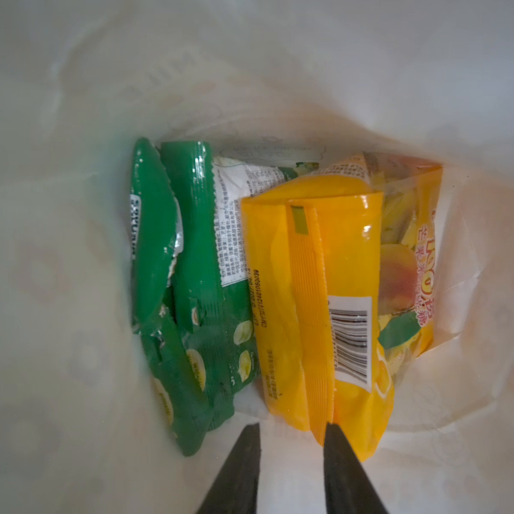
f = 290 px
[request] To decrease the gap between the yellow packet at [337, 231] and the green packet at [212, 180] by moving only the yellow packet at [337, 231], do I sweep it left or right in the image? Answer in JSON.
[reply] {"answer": "left"}
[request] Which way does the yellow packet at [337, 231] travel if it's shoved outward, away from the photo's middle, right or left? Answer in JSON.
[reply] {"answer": "right"}
